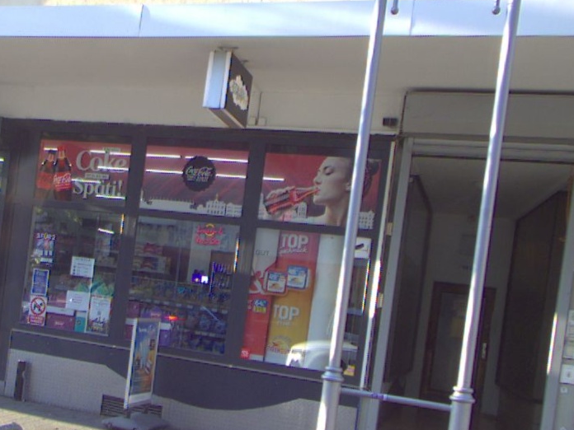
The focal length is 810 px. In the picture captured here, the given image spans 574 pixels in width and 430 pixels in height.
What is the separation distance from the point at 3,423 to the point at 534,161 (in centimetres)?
570

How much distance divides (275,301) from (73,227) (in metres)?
12.0

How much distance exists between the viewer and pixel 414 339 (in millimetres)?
13821

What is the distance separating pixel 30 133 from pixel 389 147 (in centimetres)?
417

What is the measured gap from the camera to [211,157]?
9044 mm

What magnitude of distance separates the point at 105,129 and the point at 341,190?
2.81 meters

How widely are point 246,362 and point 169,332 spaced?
96cm

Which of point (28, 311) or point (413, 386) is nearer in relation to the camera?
point (28, 311)

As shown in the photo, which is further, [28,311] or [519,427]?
[519,427]

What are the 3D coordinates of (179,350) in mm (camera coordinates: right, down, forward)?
(-1255, 1517, 9399)

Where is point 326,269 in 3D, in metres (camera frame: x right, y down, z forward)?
(0.38, 0.56, 8.75)

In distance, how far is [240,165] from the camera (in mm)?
8979

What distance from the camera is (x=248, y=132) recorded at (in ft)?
28.7

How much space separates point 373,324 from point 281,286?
1.03m

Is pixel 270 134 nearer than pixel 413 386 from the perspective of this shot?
Yes

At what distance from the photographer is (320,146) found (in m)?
8.79

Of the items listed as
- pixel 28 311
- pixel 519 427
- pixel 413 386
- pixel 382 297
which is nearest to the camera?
pixel 382 297

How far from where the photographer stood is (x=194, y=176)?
356 inches

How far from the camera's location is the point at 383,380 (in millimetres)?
8399

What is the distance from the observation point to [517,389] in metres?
11.7

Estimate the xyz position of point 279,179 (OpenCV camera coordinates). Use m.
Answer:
(-0.11, -0.35, 8.89)

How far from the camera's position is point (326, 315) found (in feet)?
28.5

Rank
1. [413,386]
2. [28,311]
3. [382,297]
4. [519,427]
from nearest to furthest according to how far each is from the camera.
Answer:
[382,297] < [28,311] < [519,427] < [413,386]
